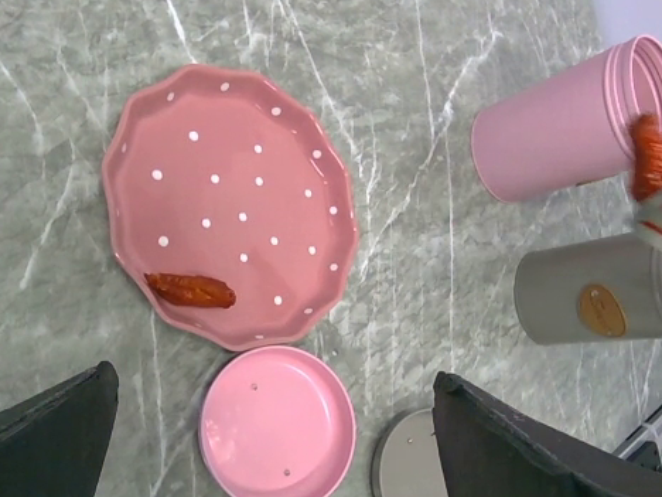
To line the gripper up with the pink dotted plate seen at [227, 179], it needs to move 4.5 cm to the left.
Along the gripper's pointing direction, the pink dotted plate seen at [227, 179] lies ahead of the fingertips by 24.1 cm.
